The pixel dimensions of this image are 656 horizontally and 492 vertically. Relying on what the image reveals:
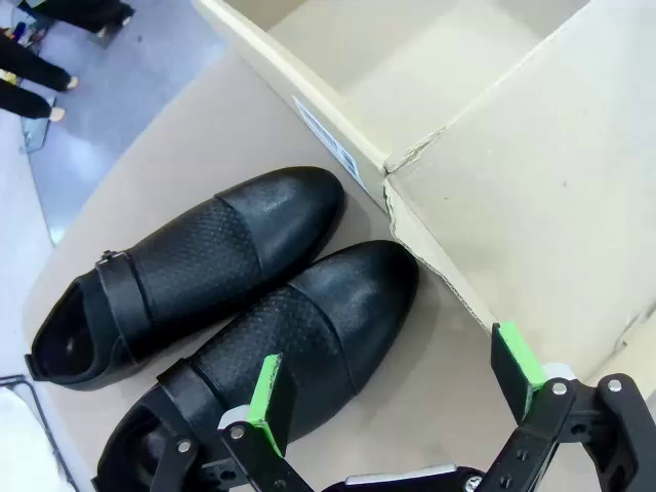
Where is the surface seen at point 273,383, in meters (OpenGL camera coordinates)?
(-0.018, -0.043, -0.115)

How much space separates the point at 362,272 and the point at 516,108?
0.426 ft

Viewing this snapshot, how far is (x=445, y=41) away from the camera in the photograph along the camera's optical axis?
0.831 feet

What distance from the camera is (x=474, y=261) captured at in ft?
0.487

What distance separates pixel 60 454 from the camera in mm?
1471

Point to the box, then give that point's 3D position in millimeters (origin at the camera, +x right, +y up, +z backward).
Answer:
[533, 185], at (87, 29, -141)

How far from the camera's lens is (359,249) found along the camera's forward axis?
231 millimetres

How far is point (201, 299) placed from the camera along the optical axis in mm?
219

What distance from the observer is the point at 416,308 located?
0.810 ft

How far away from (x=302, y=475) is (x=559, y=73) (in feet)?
1.010

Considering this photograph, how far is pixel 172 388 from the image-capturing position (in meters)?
0.186

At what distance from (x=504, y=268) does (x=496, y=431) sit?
0.146 meters

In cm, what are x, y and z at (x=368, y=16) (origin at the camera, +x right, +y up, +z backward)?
(3.3, 19.8, -27.0)

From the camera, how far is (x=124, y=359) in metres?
0.209

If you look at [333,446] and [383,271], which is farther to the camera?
[333,446]

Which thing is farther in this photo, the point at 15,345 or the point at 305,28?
the point at 15,345

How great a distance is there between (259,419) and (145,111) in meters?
1.745

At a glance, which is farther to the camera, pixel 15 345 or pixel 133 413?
pixel 15 345
